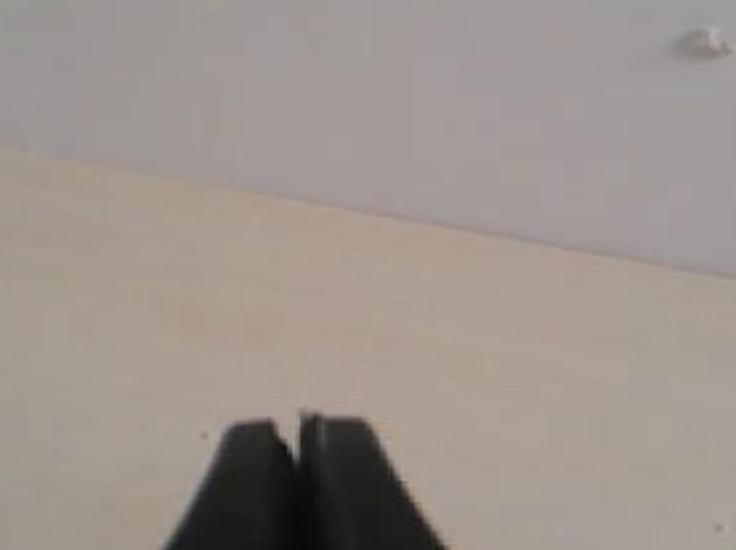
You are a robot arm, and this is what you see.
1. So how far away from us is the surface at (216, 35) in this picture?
about 66.0 centimetres
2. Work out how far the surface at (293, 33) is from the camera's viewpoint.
about 65.6 centimetres
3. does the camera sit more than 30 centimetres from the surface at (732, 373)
yes
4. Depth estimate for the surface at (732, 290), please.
about 71.4 centimetres
